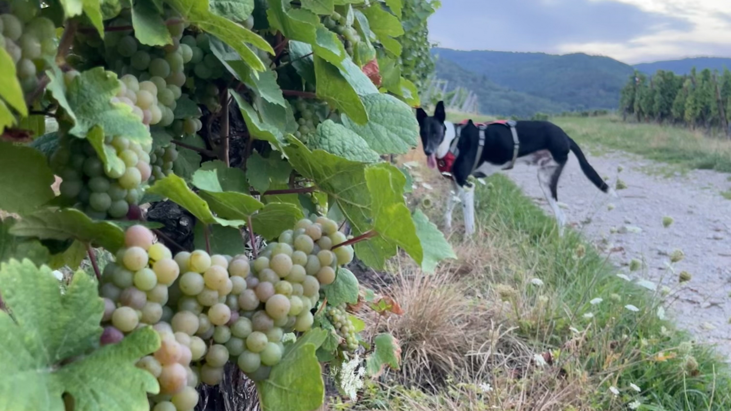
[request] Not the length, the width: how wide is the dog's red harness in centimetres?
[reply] 23.6
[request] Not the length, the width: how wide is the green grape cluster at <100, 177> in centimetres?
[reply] 7.9
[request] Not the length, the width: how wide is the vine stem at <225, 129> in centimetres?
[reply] 0.9
